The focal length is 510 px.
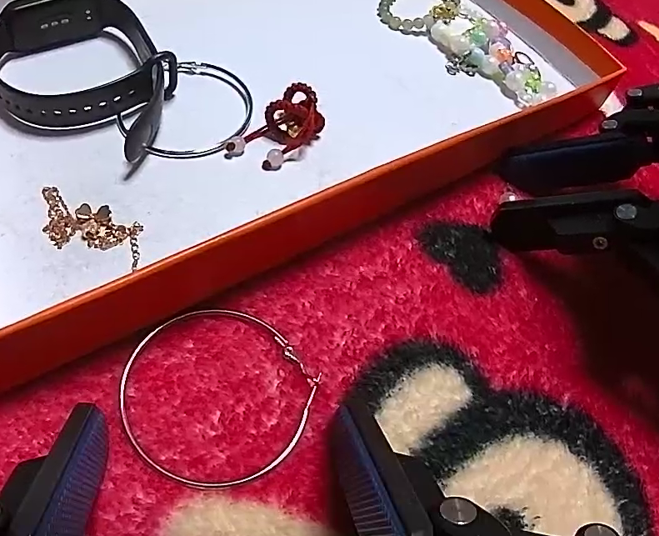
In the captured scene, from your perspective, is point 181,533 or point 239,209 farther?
point 239,209

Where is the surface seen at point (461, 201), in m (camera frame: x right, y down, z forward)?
(0.055, -0.027, 0.204)

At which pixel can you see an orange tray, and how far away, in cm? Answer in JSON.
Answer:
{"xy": [219, 274], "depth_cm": 14.6}

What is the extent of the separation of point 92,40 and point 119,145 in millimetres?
80

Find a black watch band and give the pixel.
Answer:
(52, 66)

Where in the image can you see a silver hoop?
(211, 112)

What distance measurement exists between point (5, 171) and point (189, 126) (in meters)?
0.076

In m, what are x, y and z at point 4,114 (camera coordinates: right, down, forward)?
(-0.136, -0.068, 0.181)

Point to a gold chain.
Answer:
(86,224)

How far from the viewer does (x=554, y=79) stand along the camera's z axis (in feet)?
0.904

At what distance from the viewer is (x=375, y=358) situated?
0.525 feet

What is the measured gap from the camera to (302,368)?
0.502 feet

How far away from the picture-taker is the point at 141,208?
0.170 meters

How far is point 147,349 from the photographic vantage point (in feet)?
0.481

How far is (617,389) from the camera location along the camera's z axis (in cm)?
17.0

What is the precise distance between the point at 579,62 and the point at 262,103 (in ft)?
0.660

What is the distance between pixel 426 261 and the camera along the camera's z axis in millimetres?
183

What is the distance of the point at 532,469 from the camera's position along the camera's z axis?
0.149 metres

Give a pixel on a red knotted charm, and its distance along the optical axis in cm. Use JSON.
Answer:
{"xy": [294, 120], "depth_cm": 19.5}

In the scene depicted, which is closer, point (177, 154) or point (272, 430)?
point (272, 430)

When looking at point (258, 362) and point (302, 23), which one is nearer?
point (258, 362)

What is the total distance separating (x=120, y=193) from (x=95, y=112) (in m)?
0.038
